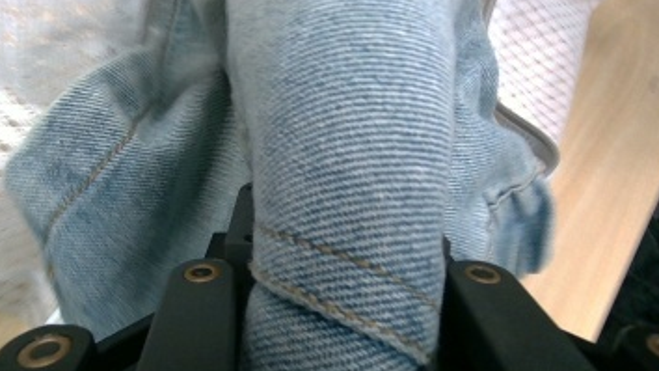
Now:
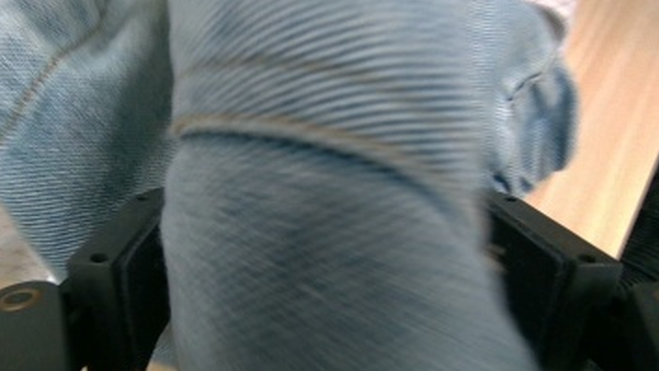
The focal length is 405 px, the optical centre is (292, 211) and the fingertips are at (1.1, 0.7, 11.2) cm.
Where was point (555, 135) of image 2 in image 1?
[532, 240]
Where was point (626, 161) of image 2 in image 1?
[598, 268]
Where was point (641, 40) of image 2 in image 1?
[616, 162]
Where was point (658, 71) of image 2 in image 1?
[629, 190]
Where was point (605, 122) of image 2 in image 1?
[582, 231]
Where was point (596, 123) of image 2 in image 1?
[573, 232]
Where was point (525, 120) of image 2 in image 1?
[504, 223]
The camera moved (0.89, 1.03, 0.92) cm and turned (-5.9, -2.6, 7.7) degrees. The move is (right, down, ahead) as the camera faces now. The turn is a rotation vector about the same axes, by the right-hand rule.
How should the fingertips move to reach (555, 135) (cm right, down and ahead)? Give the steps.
Match in image 1: (532, 240)
Lens distortion: small
Corrected for the turn = (532, 240) rotated by (5.9, 2.6, -7.7) degrees = (557, 164)
Disparity in y = 164 − 135 = 29 px
Pixels from centre = 164 − 211 = -47 px
Depth = (focal length × move down − pixels from centre × move ahead) / disparity = (405 × 1.03 − (-47) × 0.92) / 29 = (417.15 − (-43.24)) / 29 = 460.39 / 29 = 15.9 cm
Right of the camera ≈ 10.5 cm
Down from the camera ≈ -3.0 cm
From the fingertips = (right, down, depth) − fingertips = (10.5, -3.0, 15.9) − (1.1, 0.7, 11.2) = (9.4, -3.7, 4.7) cm
Between the fingers? no
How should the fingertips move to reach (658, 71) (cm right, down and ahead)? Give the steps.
Match in image 1: (629, 190)
Lens distortion: small
Corrected for the turn = (629, 190) rotated by (5.9, 2.6, -7.7) degrees = (658, 97)
Disparity in y = 97 − 71 = 26 px
Pixels from centre = 97 − 211 = -114 px
Depth = (focal length × move down − pixels from centre × move ahead) / disparity = (405 × 1.03 − (-114) × 0.92) / 26 = (417.15 − (-104.88)) / 26 = 522.03 / 26 = 20.1 cm
Right of the camera ≈ 18.4 cm
Down from the camera ≈ -7.0 cm
From the fingertips = (right, down, depth) − fingertips = (18.4, -7.0, 20.1) − (1.1, 0.7, 11.2) = (17.3, -7.7, 8.9) cm
Between the fingers? no
